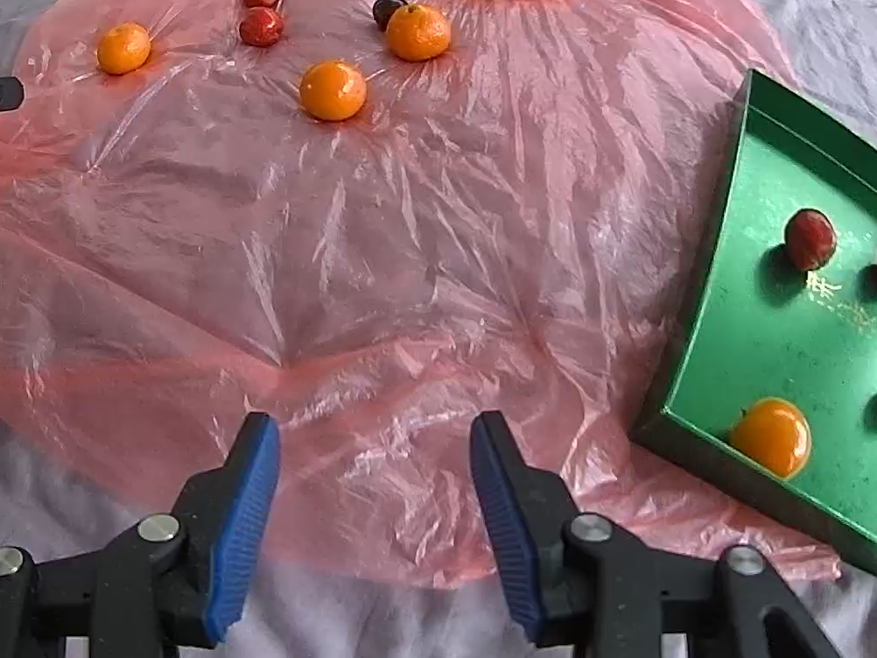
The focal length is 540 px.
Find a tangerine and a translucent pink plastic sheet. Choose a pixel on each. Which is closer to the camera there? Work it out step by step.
Tangerine: at (333, 87), depth ≈ 31.1 cm
Translucent pink plastic sheet: at (153, 257), depth ≈ 26.9 cm
Depths: 26.9 < 31.1
Closer to the camera: translucent pink plastic sheet
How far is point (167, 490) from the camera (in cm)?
20.0
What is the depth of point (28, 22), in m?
0.45
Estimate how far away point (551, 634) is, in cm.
6.4
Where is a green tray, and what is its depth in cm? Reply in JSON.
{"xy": [829, 340], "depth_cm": 22.1}
